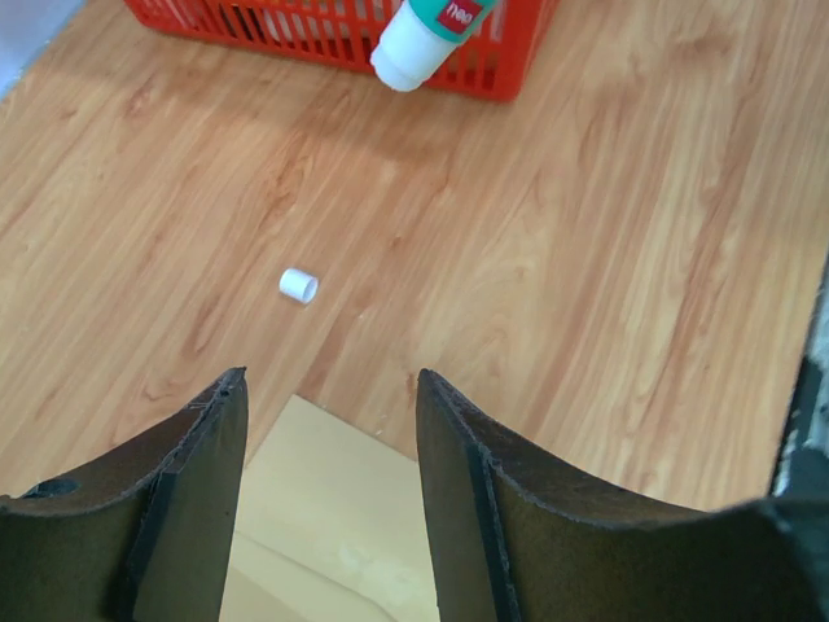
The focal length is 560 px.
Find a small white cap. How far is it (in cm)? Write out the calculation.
Position in the image: (412, 51)
Edge pixels: (383, 31), (431, 74)
Apparent size = sqrt((431 - 383)^2 + (74 - 31)^2) = 64 px
Physical size ≈ 1.7 cm
Distance from the camera = focal length * physical size / apparent size = 560 * 1.7 / 64 = 14.9 cm
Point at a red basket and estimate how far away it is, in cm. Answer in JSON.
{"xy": [324, 31], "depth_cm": 45.4}
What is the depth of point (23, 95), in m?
0.56
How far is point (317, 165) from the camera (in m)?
0.46
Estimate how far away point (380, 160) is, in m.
0.45
